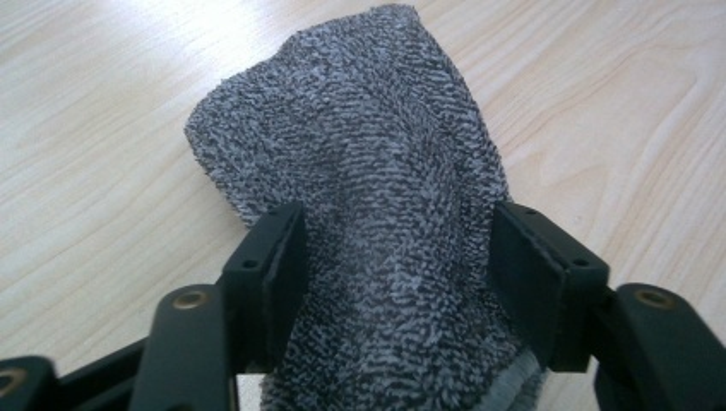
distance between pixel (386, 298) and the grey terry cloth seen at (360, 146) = 42 mm.
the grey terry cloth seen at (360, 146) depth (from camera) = 103 mm.
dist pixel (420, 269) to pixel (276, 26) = 163 mm.
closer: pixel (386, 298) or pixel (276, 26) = Pixel (386, 298).
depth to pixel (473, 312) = 81 mm.
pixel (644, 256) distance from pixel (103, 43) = 264 mm.
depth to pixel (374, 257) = 91 mm.
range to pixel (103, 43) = 192 mm.
